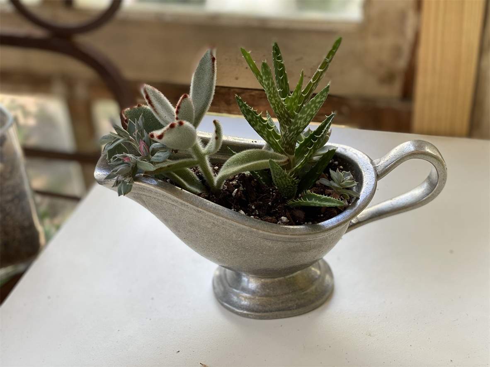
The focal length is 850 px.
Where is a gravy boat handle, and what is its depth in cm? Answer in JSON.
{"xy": [413, 194], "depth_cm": 51.9}
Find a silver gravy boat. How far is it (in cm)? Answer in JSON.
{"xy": [272, 247], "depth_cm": 47.8}
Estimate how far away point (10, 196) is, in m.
0.671
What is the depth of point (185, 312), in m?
0.540
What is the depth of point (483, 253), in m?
0.571
